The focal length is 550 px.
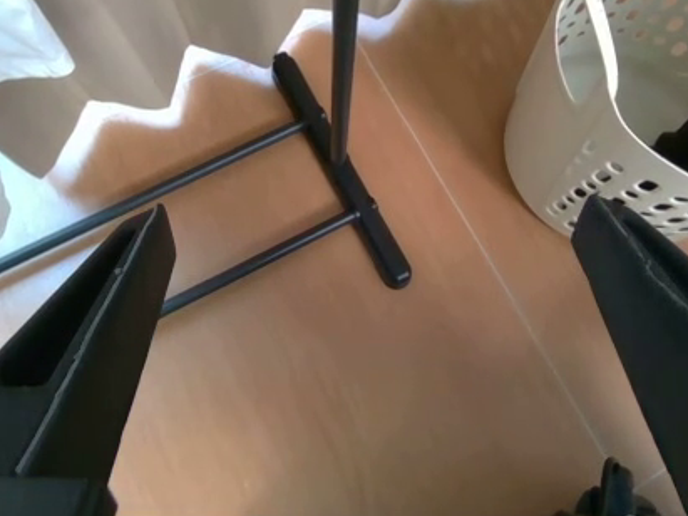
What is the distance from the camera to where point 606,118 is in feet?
1.615

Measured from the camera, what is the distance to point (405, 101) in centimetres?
86.5

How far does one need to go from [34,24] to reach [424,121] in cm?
55.6

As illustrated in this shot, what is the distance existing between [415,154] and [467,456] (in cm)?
44.0

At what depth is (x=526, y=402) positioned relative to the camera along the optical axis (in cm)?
75.8

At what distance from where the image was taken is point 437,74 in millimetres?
877

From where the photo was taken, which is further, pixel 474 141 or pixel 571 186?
pixel 474 141

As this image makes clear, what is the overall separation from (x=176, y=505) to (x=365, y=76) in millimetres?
680

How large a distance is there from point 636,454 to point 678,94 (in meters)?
0.543

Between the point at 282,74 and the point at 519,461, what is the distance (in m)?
0.655

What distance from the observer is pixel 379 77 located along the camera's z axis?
0.875 meters

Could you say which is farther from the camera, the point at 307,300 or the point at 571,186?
the point at 307,300

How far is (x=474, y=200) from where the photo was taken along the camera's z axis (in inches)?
32.57

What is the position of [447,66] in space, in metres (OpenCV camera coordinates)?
(0.168, -0.312, 0.882)

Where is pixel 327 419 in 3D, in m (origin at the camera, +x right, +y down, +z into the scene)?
(-0.023, 0.218, 0.746)

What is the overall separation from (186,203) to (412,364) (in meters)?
0.405

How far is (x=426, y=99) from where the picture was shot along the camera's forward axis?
34.10 inches

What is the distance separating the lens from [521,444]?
74.5cm

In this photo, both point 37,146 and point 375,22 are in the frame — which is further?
point 375,22

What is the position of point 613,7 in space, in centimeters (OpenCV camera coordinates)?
(37.7, -35.1, 75.7)

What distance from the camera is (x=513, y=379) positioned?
0.765 meters
